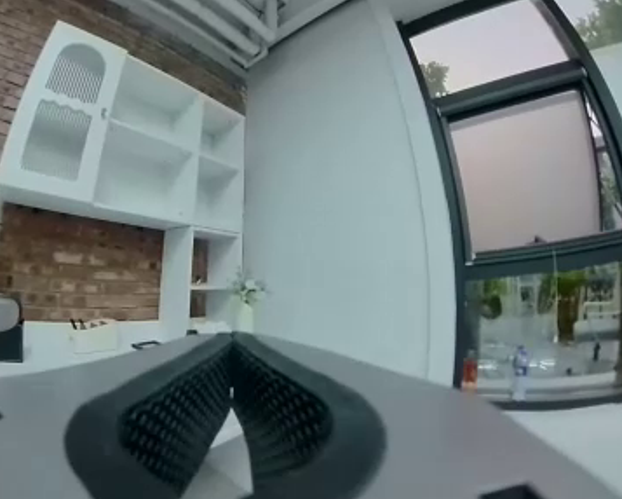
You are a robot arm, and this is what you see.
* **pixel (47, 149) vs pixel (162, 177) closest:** pixel (47, 149)
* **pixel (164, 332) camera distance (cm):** 100.3
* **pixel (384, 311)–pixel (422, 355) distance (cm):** 23.1
